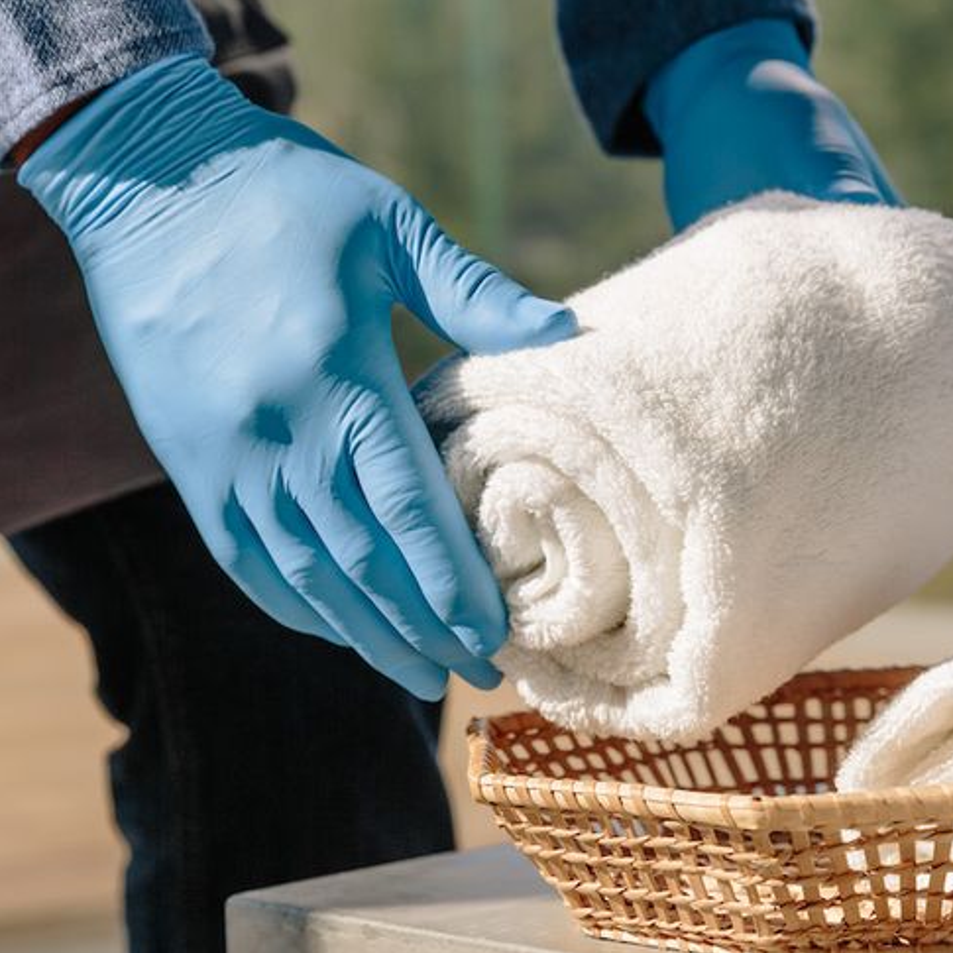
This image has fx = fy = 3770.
**Can you tell how far the blue nitrile glove near <285, 358> is from the camera? Report lengths in millimeters. Answer in JSON.**
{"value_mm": 1087}

**what is distance of point <26, 63> to the camera
Report lengths in millimeters. Answer in JSON.**
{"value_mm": 1118}

**What depth does the camera see the rolled white towel near <737, 454> at? Report lengths in millimeters. Answer in JSON.**
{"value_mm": 1039}

